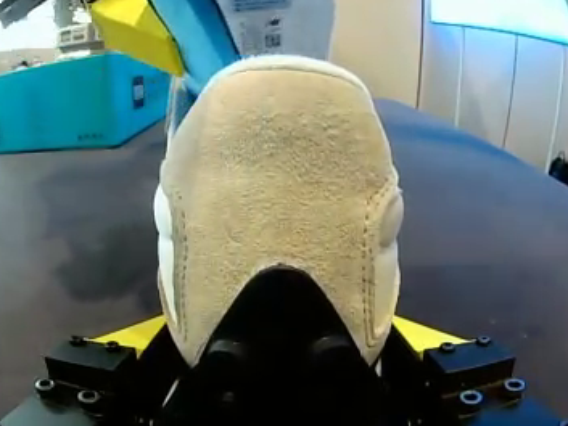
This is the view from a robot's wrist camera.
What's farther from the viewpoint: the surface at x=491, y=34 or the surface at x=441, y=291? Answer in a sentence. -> Out of the surface at x=491, y=34 and the surface at x=441, y=291, the one further from the camera is the surface at x=491, y=34.
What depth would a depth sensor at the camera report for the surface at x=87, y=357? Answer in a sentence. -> The surface at x=87, y=357 lies at roughly 6.5 centimeters from the camera.
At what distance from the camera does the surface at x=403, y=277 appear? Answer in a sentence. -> The depth of the surface at x=403, y=277 is 19.7 centimeters.
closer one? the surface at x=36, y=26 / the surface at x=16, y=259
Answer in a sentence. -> For the surface at x=36, y=26 versus the surface at x=16, y=259, closer to the camera is the surface at x=16, y=259.
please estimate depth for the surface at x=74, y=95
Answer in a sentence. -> The photo places the surface at x=74, y=95 at a depth of 41.3 centimeters.
